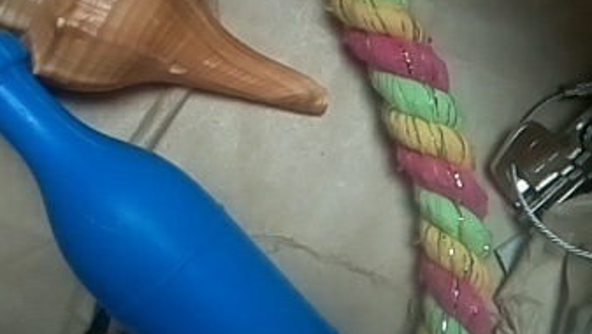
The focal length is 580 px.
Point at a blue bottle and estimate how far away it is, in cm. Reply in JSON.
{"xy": [144, 238], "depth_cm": 11.4}
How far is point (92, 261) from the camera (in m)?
0.116
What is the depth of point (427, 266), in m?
0.148
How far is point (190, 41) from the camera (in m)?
0.123
